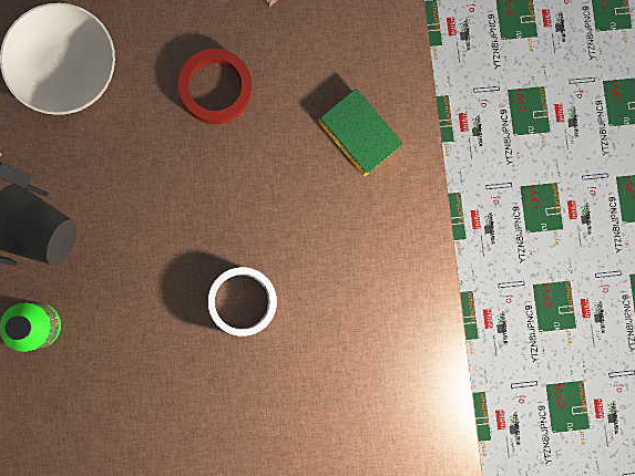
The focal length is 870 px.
distance from camera to the cup at 30,227?
I'd estimate 1.00 metres.
What is the distance between the camera and pixel 42,214?
I'd estimate 1.01 metres.
what is distance of pixel 7,61 to the camera
Roughly 1.19 metres from the viewpoint.
